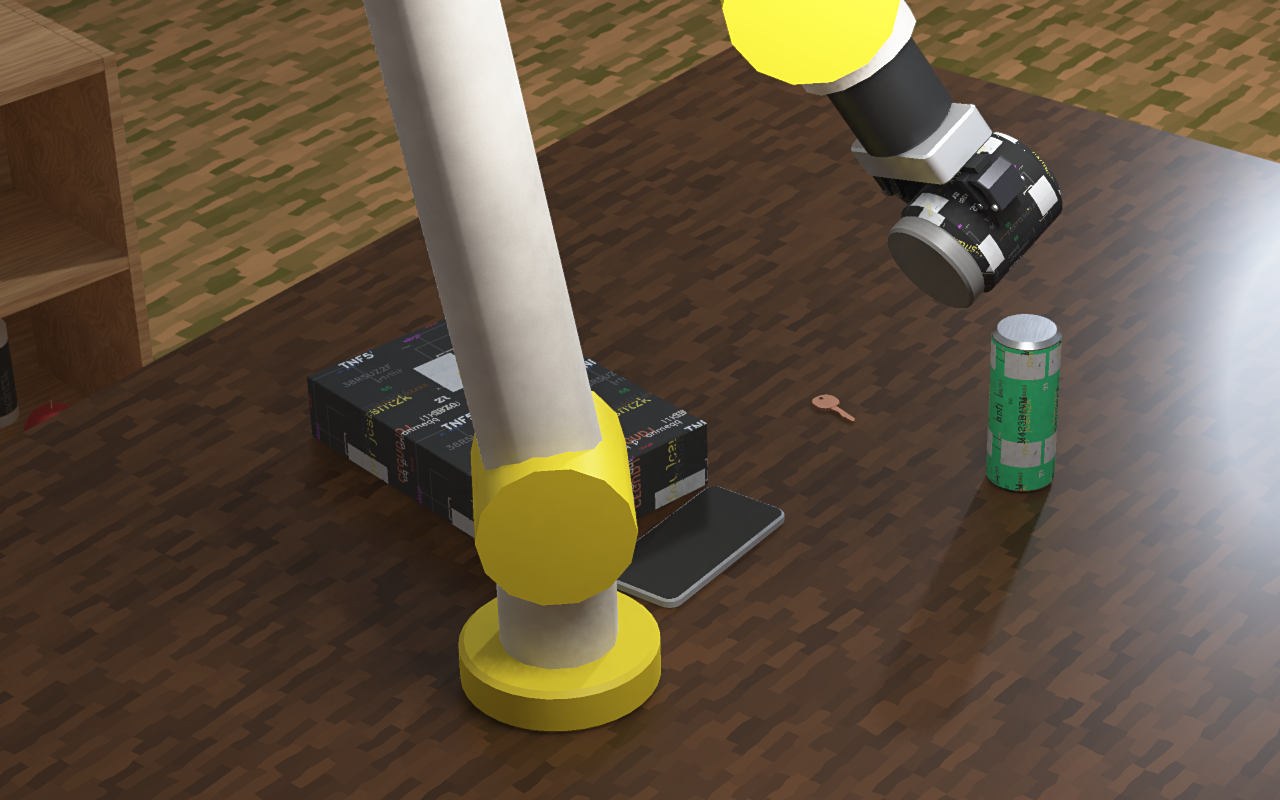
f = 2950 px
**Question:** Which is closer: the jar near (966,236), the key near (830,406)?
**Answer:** jar

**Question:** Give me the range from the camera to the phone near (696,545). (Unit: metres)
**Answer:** 2.23

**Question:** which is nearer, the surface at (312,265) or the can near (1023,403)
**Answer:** can near (1023,403)

